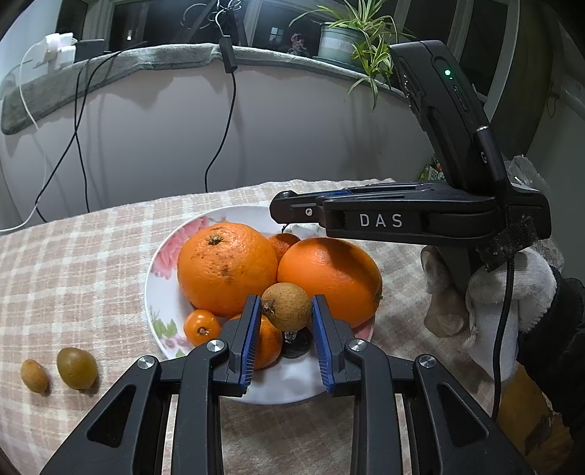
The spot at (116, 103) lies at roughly 24.9 cm from the camera.
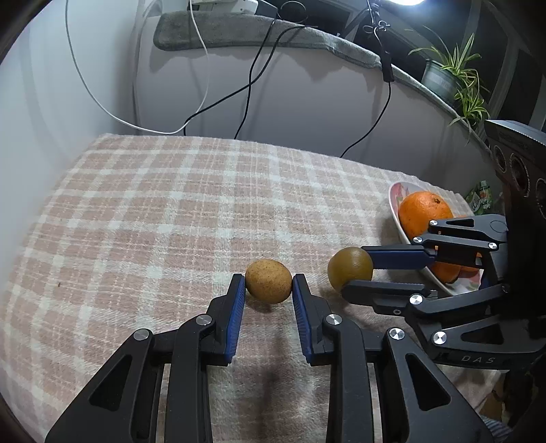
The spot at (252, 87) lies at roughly 33.8 cm from the camera.
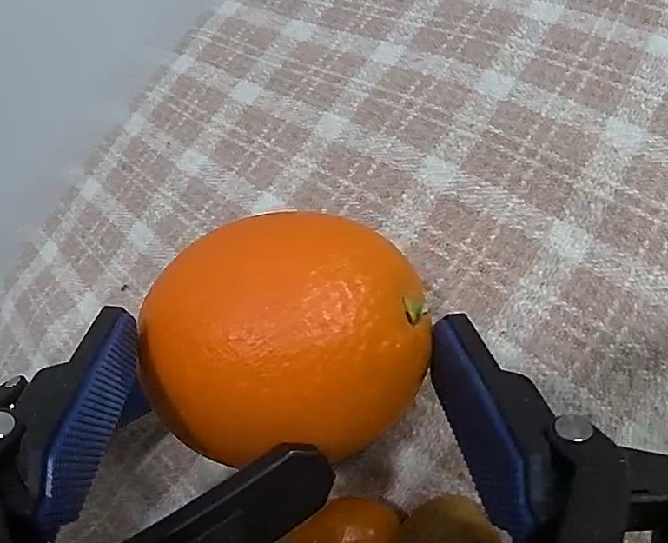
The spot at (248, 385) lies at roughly 10.4 cm from the camera.
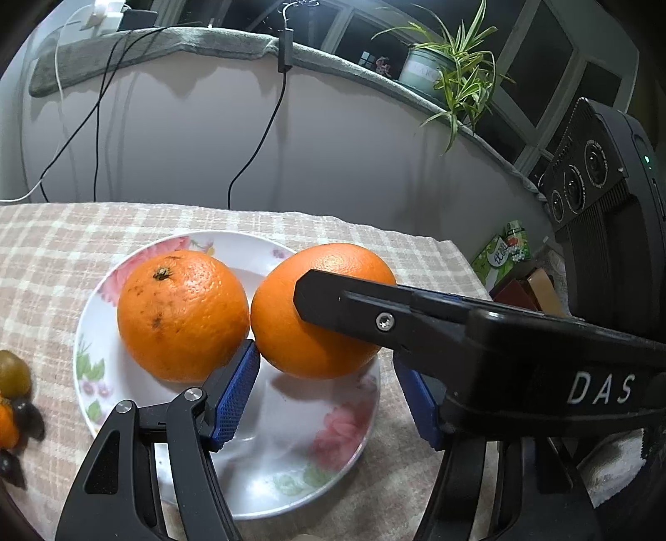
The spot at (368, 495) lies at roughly 11.1 cm from the camera.
